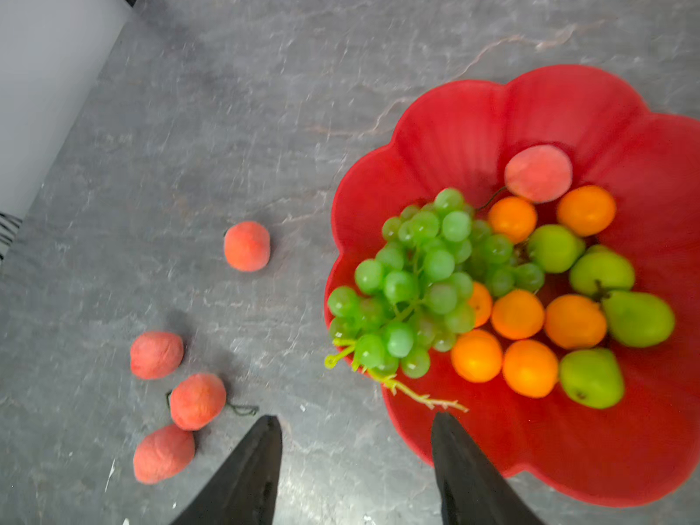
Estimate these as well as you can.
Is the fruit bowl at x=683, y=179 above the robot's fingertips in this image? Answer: yes
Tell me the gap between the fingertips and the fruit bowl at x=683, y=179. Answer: 23.5 centimetres
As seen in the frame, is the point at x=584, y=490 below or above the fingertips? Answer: below
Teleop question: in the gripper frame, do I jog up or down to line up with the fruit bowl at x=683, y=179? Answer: up
